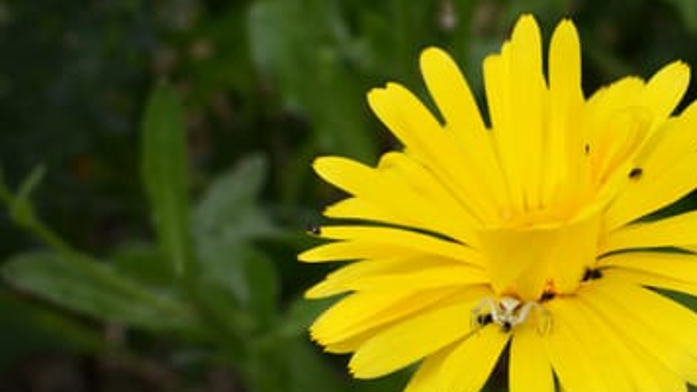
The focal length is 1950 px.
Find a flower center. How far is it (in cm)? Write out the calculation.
Position in the image: (539, 255)
Edges: (486, 267), (598, 242)
Apparent span = sqrt((598 - 486)**2 + (267 - 242)**2) = 115 px
Actual span ~ 1.3 cm
Depth = focal length * actual span / apparent span = 1950 * 1.3 / 115 = 22.0 cm
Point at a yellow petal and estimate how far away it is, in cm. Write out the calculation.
Position in the image: (398, 277)
Edges: (304, 294), (480, 271)
Apparent span = sqrt((480 - 304)**2 + (294 - 271)**2) = 177 px
Actual span ~ 2.1 cm
Depth = focal length * actual span / apparent span = 1950 * 2.1 / 177 = 23.1 cm
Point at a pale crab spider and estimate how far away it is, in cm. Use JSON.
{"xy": [508, 314], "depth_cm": 22.5}
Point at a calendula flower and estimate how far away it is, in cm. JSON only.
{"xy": [537, 244], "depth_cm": 22.0}
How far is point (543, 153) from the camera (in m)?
0.234
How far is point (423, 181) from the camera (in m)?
0.231
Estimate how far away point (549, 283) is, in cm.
22.8
